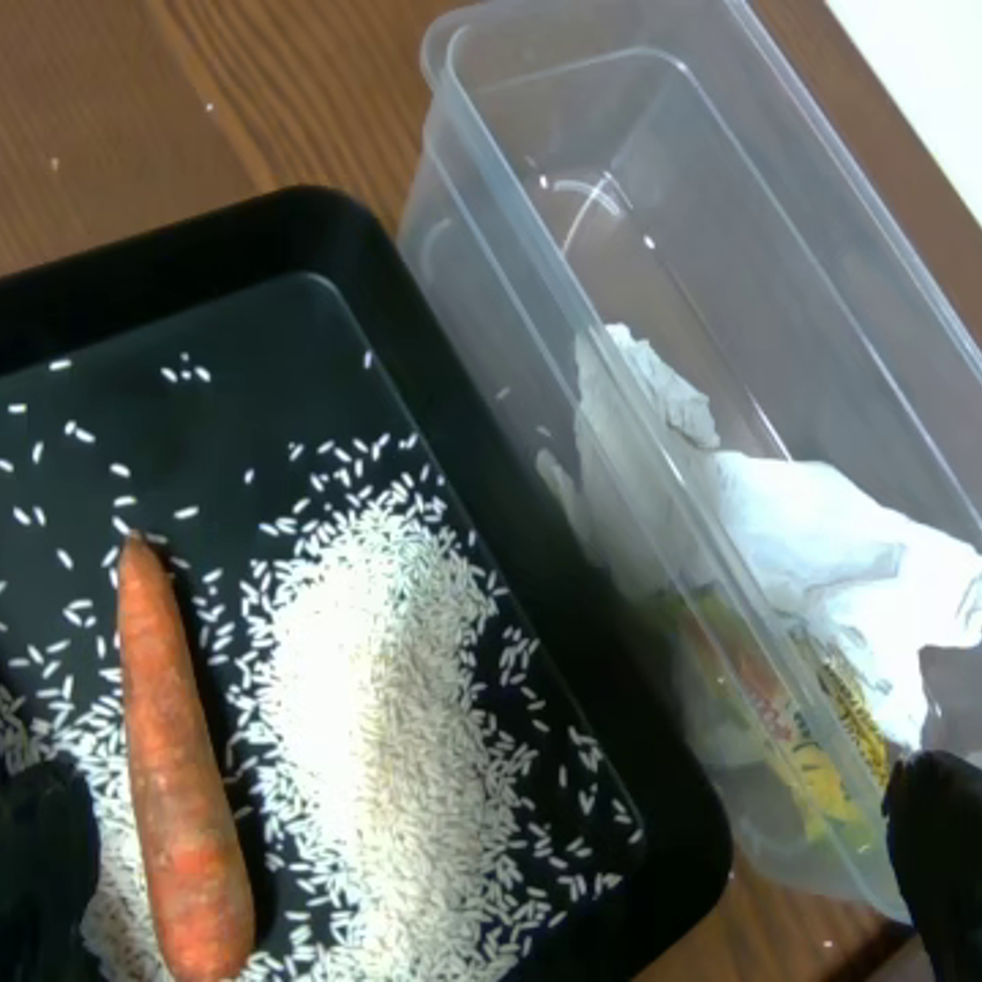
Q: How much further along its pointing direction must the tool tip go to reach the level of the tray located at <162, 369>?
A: 224 mm more.
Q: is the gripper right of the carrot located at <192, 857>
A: yes
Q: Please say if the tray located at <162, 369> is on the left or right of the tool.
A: Left for the tray located at <162, 369>.
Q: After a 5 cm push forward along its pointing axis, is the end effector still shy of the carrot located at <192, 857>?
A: yes
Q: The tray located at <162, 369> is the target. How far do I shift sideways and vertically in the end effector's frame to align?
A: You'd move 113 mm left and 25 mm down.
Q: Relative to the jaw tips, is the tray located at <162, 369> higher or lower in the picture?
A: In the picture, the tray located at <162, 369> appears higher than the jaw tips.
